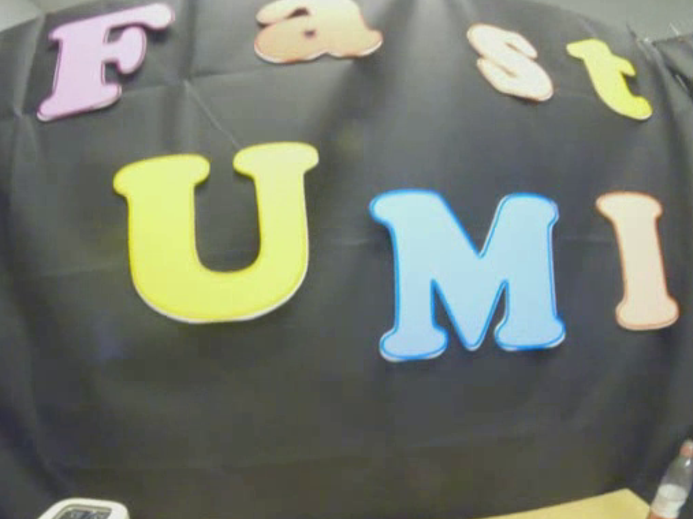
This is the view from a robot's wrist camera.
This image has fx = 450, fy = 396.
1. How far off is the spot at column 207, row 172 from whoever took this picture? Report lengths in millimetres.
approximately 689 millimetres
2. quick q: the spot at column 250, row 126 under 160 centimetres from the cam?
yes
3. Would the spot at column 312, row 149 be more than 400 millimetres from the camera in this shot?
yes
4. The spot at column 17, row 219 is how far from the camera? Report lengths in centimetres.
approximately 63.5 centimetres
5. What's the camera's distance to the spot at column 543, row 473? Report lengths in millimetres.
approximately 699 millimetres
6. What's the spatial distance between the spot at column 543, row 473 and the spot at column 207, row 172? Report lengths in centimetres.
approximately 87.4 centimetres
